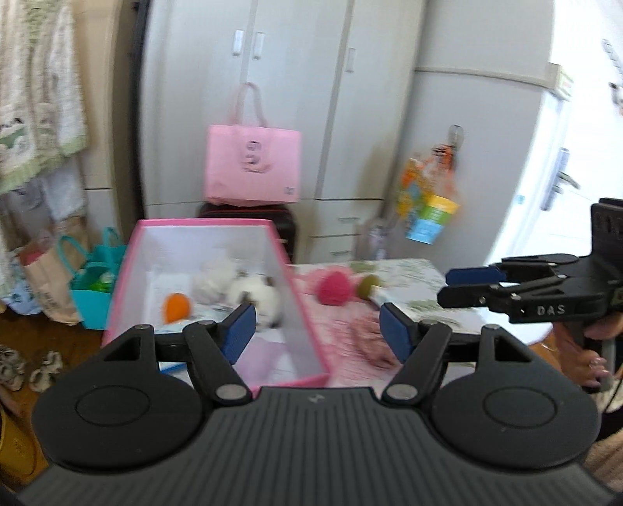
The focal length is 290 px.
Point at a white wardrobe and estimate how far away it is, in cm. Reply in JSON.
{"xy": [296, 97], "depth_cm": 96.0}
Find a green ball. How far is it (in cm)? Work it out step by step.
Pixel: (368, 286)
Edge pixels: (359, 297), (375, 275)
Size in pixels = √((375 − 359)² + (297 − 275)²) = 27 px
Physical size ≈ 4.8 cm
Depth = focal length × physical size / size in pixels = 290 × 4.8 / 27 = 51.6 cm
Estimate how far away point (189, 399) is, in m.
0.054
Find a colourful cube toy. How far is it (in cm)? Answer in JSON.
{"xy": [428, 209], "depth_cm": 90.1}
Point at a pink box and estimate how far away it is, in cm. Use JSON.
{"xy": [308, 323], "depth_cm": 28.4}
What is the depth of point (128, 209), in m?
1.126
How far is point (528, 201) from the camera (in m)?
0.695
